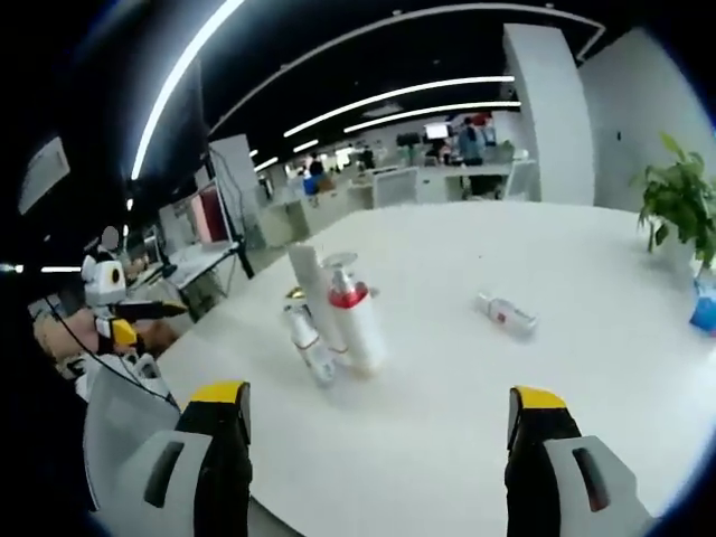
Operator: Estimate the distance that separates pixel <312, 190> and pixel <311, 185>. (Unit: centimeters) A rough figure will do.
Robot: 8cm.
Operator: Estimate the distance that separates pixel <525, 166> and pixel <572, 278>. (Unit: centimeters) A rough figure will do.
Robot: 155cm.
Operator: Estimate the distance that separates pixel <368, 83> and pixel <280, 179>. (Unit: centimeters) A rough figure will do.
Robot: 303cm.
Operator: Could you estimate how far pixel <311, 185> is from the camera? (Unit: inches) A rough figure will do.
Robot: 117in.
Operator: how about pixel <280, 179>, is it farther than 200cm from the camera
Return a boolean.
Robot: True
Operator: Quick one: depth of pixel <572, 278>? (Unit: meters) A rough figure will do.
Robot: 0.36m.
